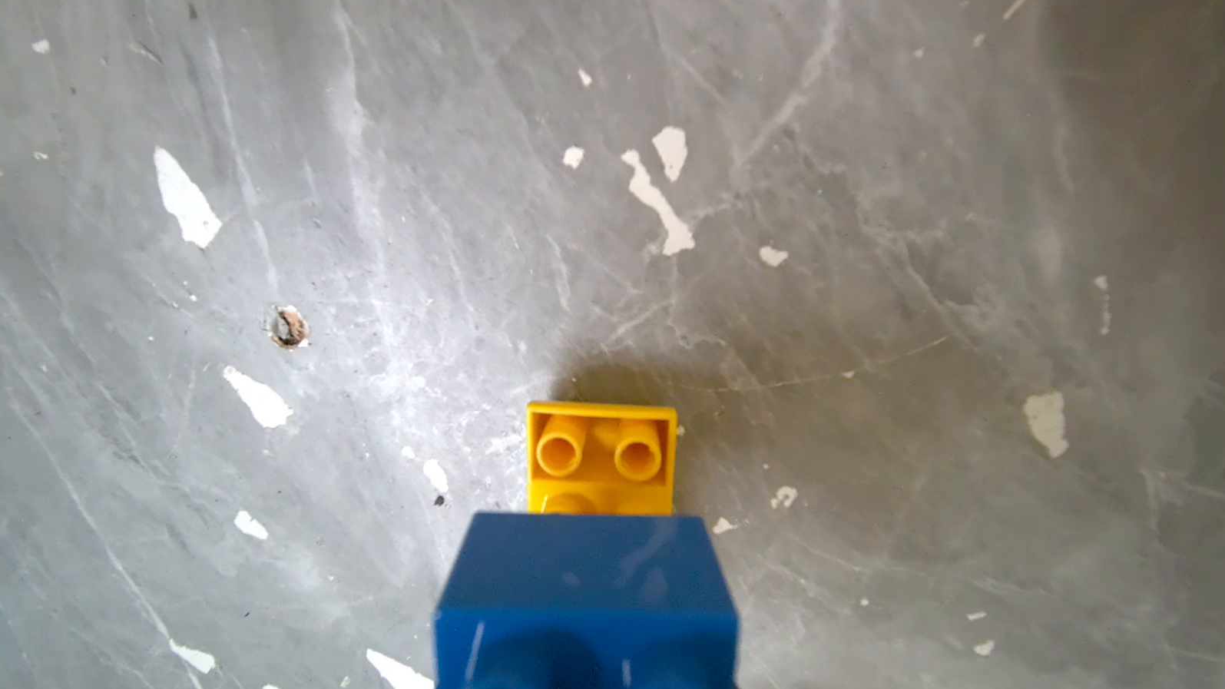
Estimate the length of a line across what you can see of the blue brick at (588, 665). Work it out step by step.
Physical size ≈ 3.5 cm
Edges: (437, 665), (734, 665)
Size in the image = 734 - 437 = 297 px
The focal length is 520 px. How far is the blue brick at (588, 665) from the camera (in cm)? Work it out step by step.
Distance = focal length · physical size / size in the image = 520 · 3.5 / 297 = 6.1 cm
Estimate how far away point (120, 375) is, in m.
0.139
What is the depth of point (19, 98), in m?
0.123
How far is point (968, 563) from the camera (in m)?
0.128
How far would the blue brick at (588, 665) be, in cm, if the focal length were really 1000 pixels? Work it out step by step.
Distance = focal length · physical size / size in the image = 1000 · 3.5 / 297 = 11.8 cm
